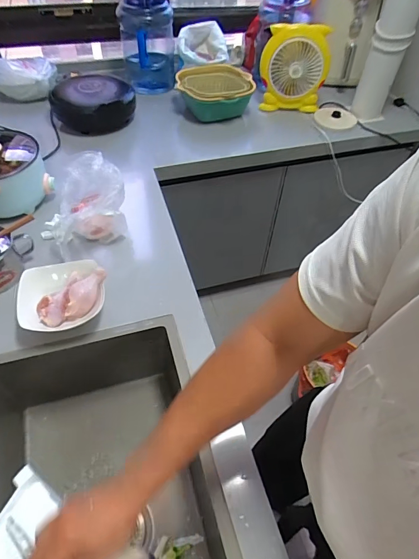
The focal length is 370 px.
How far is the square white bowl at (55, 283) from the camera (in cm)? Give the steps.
Opposite edges: (16, 296), (104, 296)
Actual size ≈ 18.8 cm
Apparent size = 104 − 16 = 88 px
Distance from the camera = focal length × actual size / apparent size = 370 × 18.8 / 88 = 79.0 cm
